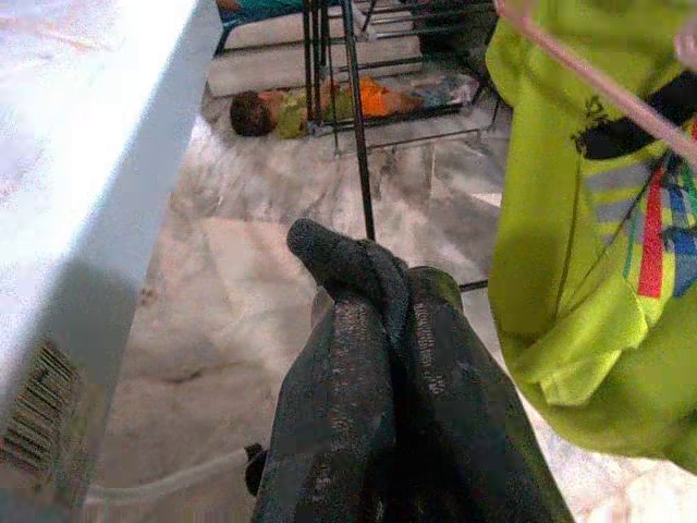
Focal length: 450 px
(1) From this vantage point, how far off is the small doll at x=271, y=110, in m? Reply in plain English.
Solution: Somewhere near 1.348 metres.
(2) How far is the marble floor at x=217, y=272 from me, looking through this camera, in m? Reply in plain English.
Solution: Looks like 1.004 metres.
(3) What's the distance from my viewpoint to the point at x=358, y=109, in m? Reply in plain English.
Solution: I'd say 0.742 metres.
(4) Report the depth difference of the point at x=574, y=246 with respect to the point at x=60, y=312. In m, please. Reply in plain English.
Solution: I'd say 0.307 metres.
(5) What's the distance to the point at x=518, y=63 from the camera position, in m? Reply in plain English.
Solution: Looks like 0.446 metres.
